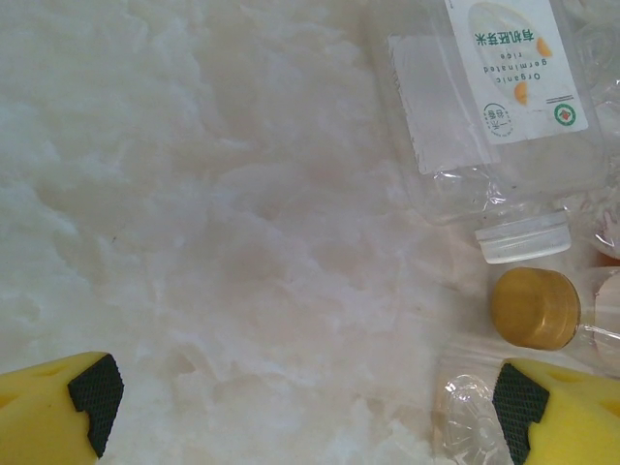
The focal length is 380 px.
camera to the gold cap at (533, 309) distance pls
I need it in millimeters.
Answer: 177 millimeters
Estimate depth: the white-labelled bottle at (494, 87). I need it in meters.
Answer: 0.173 meters
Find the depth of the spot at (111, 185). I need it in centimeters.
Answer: 17.4 centimeters
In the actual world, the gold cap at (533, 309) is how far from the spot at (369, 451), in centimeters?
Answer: 10.4 centimeters
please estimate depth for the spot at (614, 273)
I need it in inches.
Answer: 9.3 inches
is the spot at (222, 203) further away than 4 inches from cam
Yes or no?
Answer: yes
